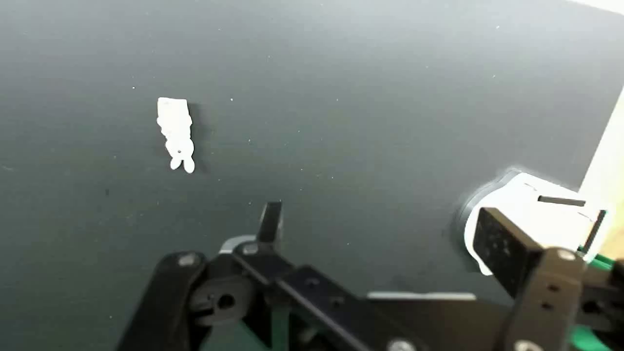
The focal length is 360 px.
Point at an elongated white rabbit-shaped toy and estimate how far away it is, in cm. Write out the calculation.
Position in the image: (176, 131)
Edges: (172, 98), (178, 167)
Size in pixels = √((178 − 172)² + (167 − 98)²) = 69 px
Actual size ≈ 9.4 cm
Distance = focal length × actual size / size in pixels = 360 × 9.4 / 69 = 49.0 cm
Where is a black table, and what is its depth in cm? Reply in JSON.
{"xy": [341, 121], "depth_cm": 51.4}
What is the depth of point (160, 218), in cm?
51.4
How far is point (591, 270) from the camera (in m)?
0.116
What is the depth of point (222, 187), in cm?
51.6
